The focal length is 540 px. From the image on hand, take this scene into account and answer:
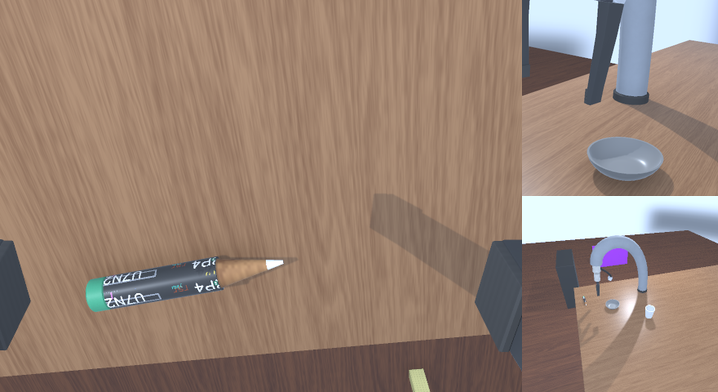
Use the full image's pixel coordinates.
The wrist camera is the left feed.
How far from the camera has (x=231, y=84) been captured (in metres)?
0.25

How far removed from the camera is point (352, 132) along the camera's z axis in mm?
260

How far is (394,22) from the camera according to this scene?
23.2cm

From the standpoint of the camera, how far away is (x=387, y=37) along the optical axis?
0.23 meters

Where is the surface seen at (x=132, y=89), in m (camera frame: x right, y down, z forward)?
(-0.059, -0.049, 0.249)

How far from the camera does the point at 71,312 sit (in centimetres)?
32.8

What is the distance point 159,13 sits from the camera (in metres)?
0.23

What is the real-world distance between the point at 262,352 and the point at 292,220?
0.345 feet

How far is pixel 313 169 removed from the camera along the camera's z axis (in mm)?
272

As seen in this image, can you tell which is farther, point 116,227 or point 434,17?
point 116,227

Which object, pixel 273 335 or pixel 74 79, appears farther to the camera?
pixel 273 335

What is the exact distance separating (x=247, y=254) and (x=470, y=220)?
11.9 cm

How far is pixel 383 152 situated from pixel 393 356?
1579mm

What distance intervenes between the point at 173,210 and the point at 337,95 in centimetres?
10.4

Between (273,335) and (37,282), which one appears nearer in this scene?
(37,282)

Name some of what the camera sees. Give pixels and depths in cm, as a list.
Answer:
- marker [171,282]: 29.1 cm

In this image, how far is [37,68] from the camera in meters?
0.24

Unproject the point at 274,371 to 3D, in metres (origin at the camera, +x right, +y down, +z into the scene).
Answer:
(0.041, 0.569, 1.760)
